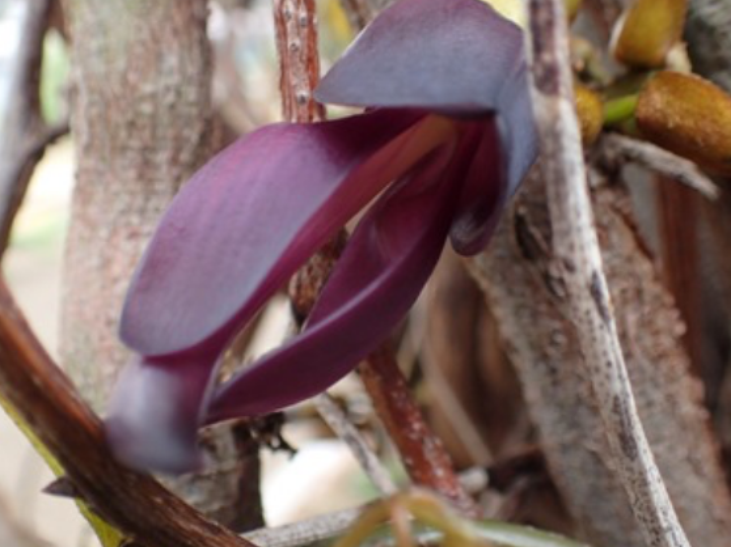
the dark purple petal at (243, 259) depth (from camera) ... 216 mm
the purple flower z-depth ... 224 mm
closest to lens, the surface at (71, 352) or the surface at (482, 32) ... the surface at (482, 32)
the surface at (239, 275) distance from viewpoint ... 214 mm
